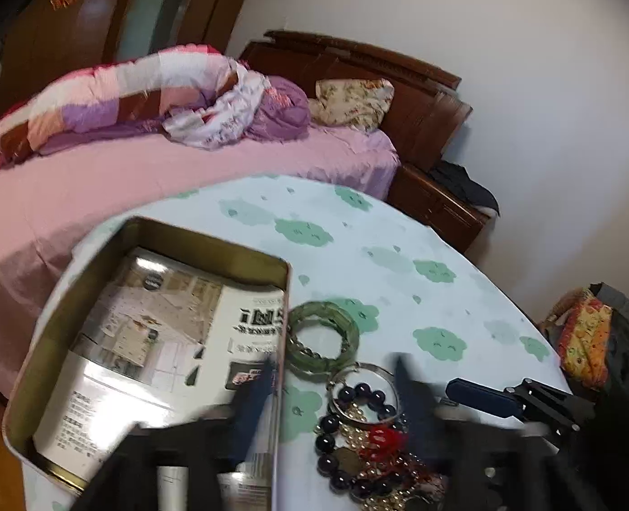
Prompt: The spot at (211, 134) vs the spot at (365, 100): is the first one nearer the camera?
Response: yep

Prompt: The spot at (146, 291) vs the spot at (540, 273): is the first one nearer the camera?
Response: yep

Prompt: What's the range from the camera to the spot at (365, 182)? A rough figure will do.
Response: 118 centimetres

